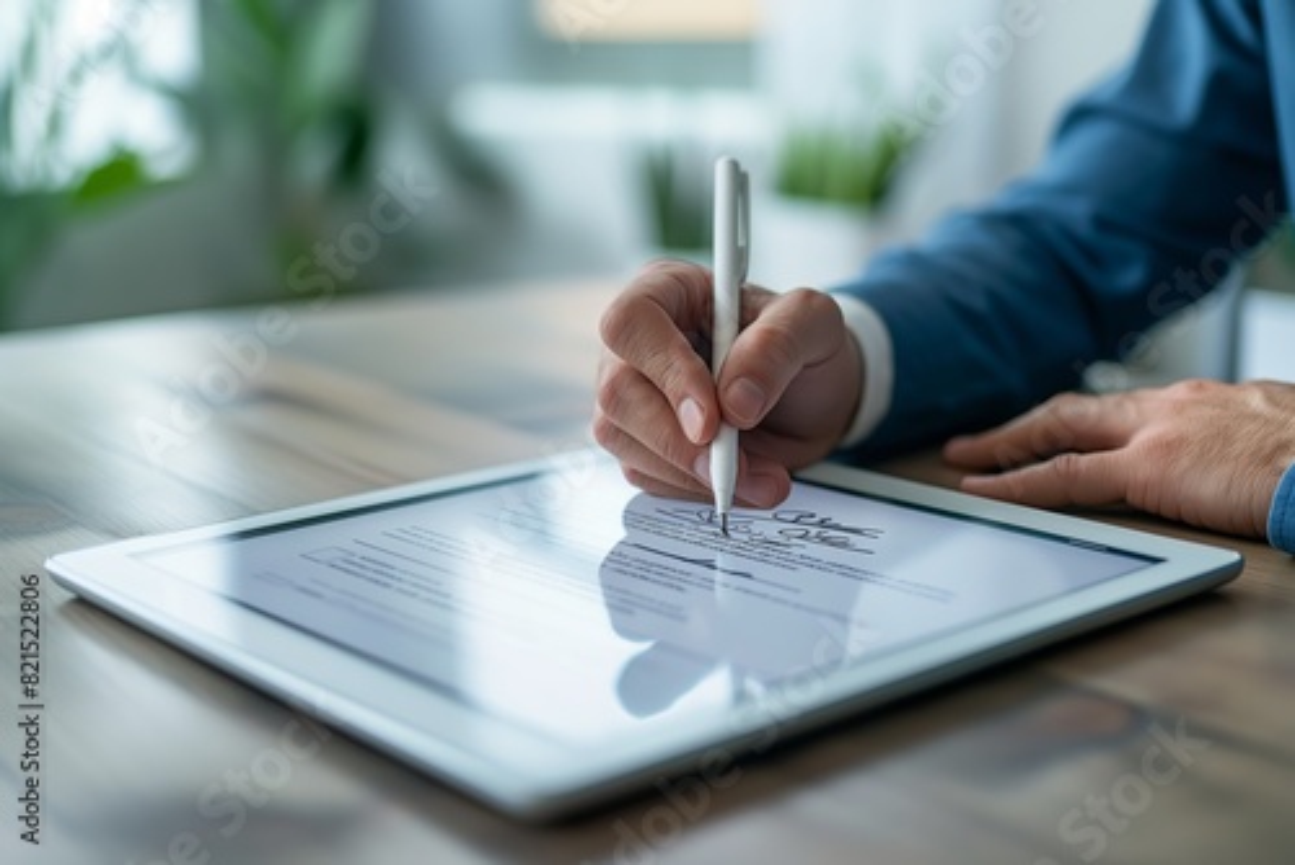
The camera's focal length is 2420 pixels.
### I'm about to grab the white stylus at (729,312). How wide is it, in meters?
Approximately 0.009 meters

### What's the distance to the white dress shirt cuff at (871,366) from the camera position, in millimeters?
Approximately 1103 millimeters

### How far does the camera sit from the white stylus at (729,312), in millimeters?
Approximately 950 millimeters

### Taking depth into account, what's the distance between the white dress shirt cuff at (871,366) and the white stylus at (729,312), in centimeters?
Approximately 16.9 centimeters

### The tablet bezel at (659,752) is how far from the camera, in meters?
Approximately 0.725 meters

